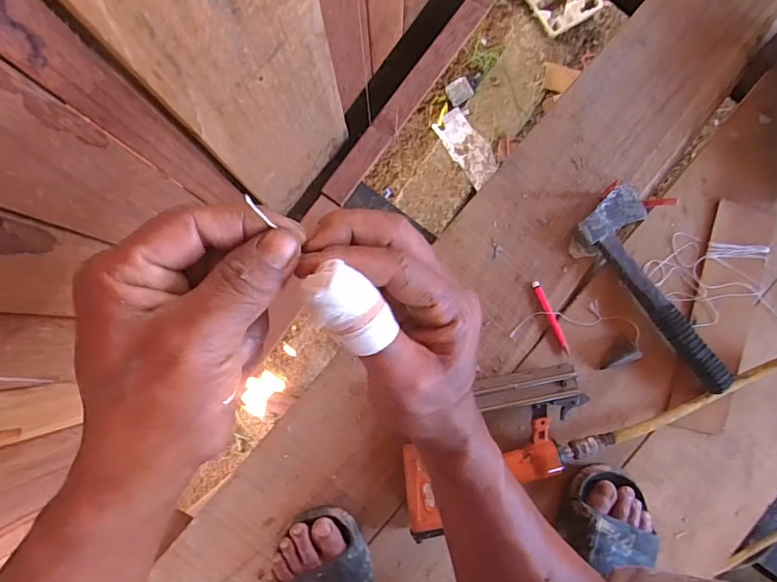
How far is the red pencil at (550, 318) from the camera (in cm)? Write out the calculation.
Edges: (534, 281), (568, 354)
Physical size across the view ≈ 10.4 cm
Size in pixels = √((568 - 534)² + (354 - 281)²) = 81 px
Focal length ≈ 470 px
Depth = focal length · physical size / size in pixels = 470 · 10.4 / 81 = 60.3 cm
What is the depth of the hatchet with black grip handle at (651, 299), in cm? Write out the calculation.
Edges: (591, 212), (734, 378)
Physical size across the view ≈ 28.1 cm
Size in pixels = √((734 - 591)² + (378 - 212)²) = 219 px
Depth = focal length · physical size / size in pixels = 470 · 28.1 / 219 = 60.3 cm
